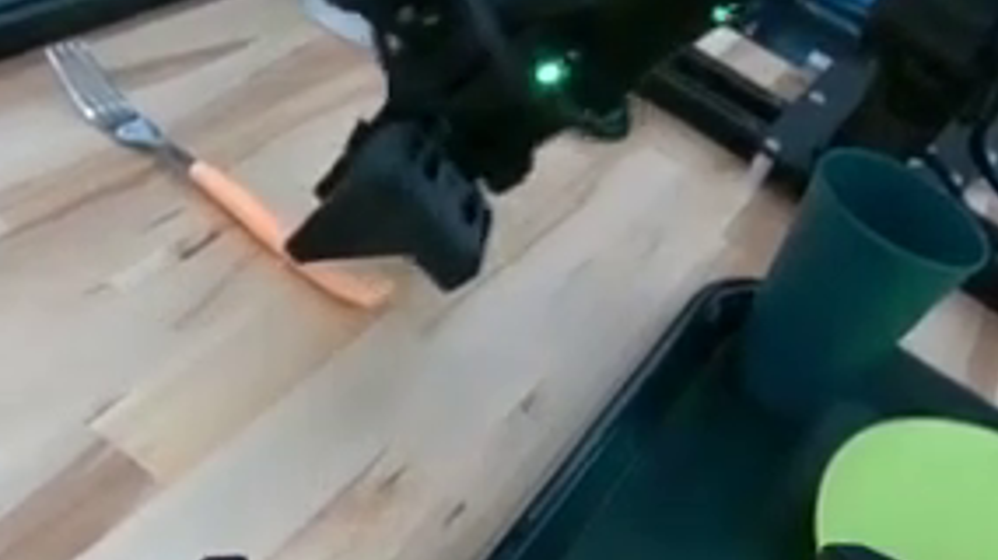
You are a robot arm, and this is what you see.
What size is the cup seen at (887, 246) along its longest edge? 0.120 m.
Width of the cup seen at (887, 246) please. 0.066 m.
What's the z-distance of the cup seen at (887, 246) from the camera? 0.468 m.
